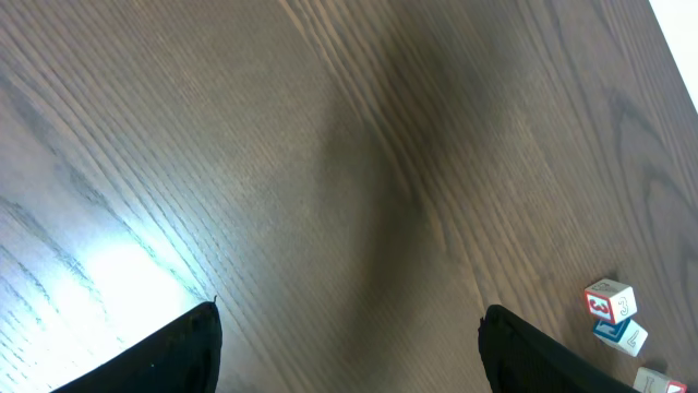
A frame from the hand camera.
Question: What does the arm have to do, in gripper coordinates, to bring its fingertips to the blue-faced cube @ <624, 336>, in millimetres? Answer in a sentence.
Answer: In the end effector's own frame, reaching the blue-faced cube @ <624, 336> takes a move of 276 mm right, 210 mm down and 186 mm forward.

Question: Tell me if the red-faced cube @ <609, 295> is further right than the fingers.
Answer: yep

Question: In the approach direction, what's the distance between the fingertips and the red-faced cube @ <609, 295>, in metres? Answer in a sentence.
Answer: The along-axis distance from the fingertips to the red-faced cube @ <609, 295> works out to 0.203 m.

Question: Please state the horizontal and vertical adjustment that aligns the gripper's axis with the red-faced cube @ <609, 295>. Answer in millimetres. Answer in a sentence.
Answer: The alignment correction needed for the red-faced cube @ <609, 295> in the end effector's frame is 259 mm right and 171 mm down.

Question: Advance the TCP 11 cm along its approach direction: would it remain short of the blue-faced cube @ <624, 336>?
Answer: yep

